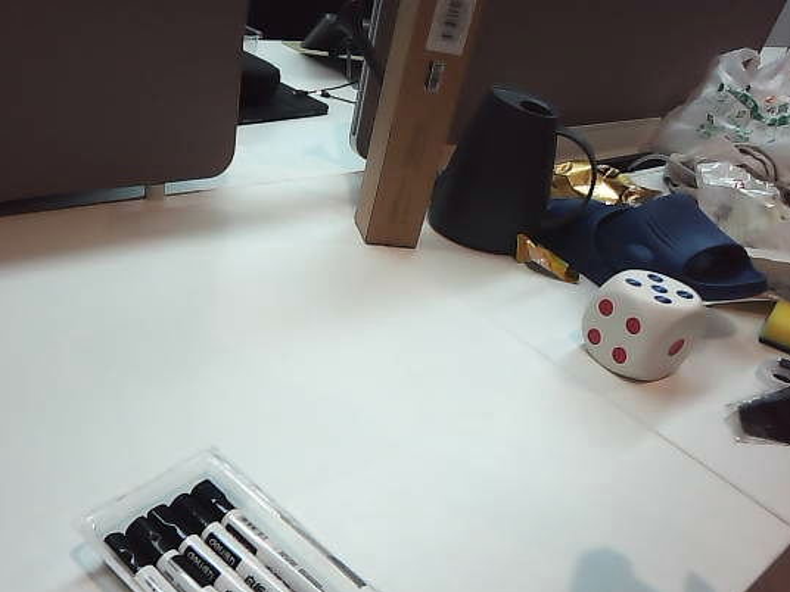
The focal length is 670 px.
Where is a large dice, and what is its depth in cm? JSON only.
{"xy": [644, 317], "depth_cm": 62.2}
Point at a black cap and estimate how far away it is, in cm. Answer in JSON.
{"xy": [205, 492], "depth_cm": 43.4}
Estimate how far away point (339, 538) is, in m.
0.442
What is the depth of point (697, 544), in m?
0.491
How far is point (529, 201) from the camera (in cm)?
82.7
